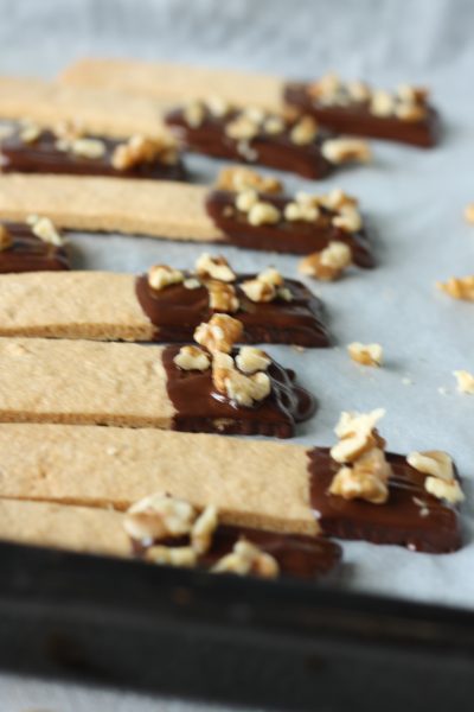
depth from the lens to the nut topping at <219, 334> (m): 0.289
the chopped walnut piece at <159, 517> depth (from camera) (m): 0.245
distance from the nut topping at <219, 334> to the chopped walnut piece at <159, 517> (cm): 5.3
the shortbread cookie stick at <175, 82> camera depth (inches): 16.9
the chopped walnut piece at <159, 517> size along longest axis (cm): 1.1
